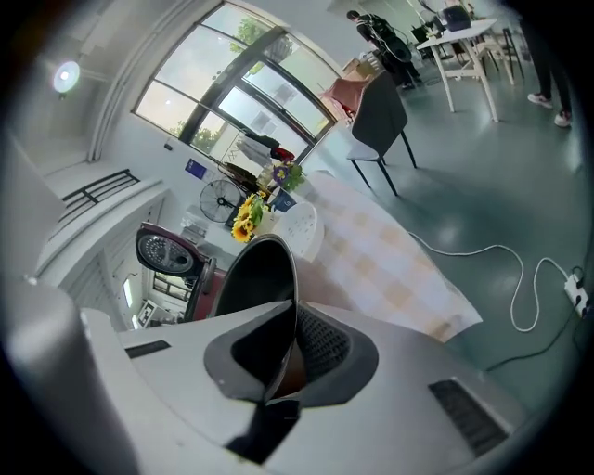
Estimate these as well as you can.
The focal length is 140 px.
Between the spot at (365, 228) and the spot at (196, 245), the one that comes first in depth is the spot at (365, 228).
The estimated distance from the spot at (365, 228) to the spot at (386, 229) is 4.4 centimeters.
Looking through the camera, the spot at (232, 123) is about 240.2 centimeters away.
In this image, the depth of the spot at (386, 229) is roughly 22.5 centimeters.
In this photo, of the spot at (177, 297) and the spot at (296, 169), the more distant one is the spot at (177, 297).
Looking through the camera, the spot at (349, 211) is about 31.4 centimeters away.
